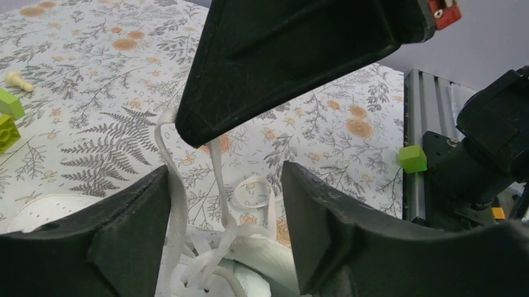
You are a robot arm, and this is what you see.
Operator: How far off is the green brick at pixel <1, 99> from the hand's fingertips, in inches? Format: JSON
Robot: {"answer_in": 13.1}
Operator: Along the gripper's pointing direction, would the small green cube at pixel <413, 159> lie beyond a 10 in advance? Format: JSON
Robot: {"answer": false}
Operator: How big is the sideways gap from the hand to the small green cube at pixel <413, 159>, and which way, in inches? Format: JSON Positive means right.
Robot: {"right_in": 9.3}
